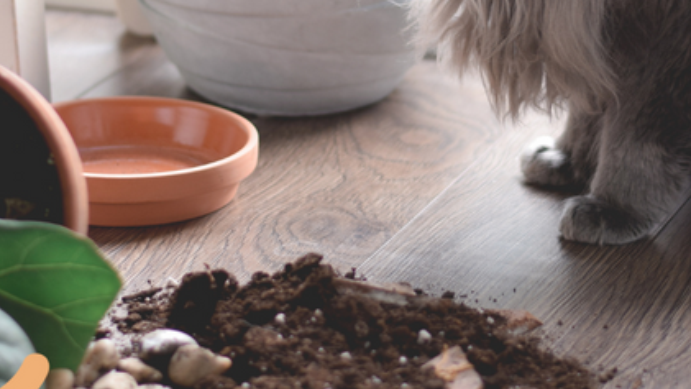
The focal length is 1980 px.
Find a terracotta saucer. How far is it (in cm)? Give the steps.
Position in the image: (158, 158)
Endpoints: (76, 148), (255, 163)
Apparent span = √((255 - 76)² + (163 - 148)²) = 180 px
Actual span ≈ 14.2 cm
Distance from the camera = focal length · actual span / apparent span = 1980 · 14.2 / 180 = 156.2 cm
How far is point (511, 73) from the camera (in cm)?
149.7
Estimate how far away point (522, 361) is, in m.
1.311
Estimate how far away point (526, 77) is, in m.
1.497
